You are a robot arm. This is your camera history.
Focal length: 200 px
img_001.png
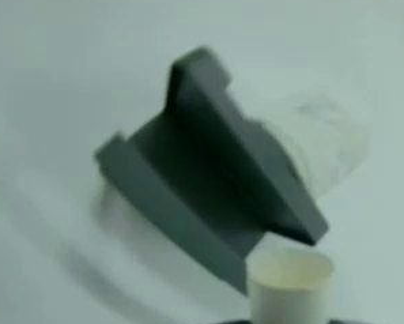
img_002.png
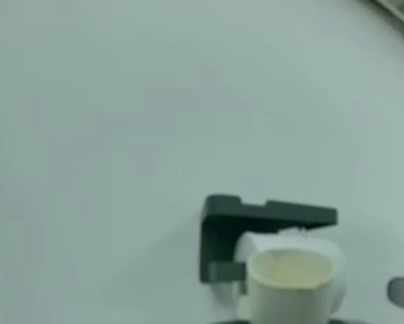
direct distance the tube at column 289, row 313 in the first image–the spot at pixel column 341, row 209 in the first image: 0.266m
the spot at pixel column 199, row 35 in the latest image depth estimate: 0.454m
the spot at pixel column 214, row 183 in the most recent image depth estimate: 0.313m
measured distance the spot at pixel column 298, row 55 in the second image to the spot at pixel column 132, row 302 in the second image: 0.603m
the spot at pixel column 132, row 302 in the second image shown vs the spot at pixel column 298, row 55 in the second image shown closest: The spot at pixel column 132, row 302 in the second image shown
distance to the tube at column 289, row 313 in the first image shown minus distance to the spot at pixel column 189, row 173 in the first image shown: -0.159m
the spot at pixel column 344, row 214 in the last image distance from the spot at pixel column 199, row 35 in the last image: 0.478m
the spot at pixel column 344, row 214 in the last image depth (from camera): 0.307m
